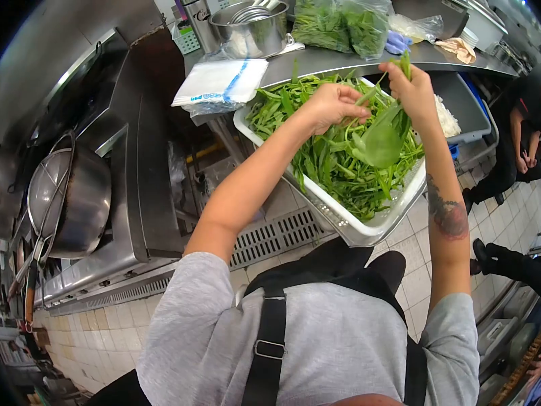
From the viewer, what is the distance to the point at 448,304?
17.5 centimetres

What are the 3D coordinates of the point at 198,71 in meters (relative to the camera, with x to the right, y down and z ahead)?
(-0.193, -0.345, 0.444)

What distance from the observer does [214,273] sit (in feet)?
0.764

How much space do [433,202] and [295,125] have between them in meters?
0.243

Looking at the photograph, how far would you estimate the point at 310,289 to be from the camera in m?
0.261

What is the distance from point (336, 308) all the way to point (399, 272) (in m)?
0.508

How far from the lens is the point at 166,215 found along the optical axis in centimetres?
61.8

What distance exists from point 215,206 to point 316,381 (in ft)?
0.853

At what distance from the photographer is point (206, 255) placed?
0.818ft

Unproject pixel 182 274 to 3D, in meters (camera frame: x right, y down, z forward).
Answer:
(-0.104, 0.083, 0.221)

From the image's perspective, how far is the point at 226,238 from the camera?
0.988 feet

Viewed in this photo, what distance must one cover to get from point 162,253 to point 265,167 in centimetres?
40.3

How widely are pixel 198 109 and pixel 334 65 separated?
0.406m

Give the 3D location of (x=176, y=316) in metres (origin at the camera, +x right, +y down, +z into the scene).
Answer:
(-0.089, 0.103, 0.159)

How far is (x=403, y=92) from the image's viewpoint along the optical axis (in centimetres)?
22.8

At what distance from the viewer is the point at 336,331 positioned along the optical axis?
8.10 inches

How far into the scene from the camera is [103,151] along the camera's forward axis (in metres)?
0.506

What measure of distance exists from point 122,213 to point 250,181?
14.74 inches
